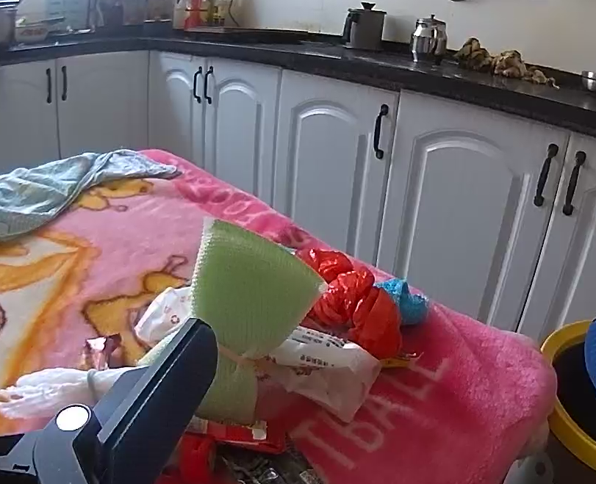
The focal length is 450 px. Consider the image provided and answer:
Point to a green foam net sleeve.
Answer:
(249, 294)

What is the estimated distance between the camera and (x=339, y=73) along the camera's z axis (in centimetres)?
104.1

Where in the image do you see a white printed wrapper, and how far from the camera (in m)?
[330,368], 0.289 m

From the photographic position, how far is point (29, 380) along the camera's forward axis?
263 mm

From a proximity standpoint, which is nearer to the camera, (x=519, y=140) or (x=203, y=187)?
(x=203, y=187)

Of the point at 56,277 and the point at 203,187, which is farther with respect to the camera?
the point at 203,187

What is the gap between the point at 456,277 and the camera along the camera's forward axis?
3.235ft

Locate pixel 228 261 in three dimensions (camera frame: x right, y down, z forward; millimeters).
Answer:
(-44, 13, 282)

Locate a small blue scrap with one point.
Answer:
(407, 302)

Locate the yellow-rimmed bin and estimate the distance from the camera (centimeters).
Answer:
(565, 346), 45.2 centimeters

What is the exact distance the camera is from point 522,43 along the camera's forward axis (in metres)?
1.171

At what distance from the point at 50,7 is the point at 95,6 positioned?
9.36 inches

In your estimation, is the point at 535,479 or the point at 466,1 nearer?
the point at 535,479

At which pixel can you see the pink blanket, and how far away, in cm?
(396,471), 26.6 cm

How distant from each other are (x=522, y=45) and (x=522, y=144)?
63.3 cm

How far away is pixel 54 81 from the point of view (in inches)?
57.73

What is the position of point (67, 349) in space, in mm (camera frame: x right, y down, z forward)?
(-203, 94, 350)

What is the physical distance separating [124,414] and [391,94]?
0.982 meters

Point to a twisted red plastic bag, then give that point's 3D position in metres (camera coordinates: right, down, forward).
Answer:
(367, 302), at (0.049, 0.043, 0.321)

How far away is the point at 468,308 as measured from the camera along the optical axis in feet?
3.232

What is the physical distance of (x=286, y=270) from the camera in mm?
292

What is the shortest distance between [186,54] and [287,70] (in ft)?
1.836

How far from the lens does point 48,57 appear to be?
141.6cm
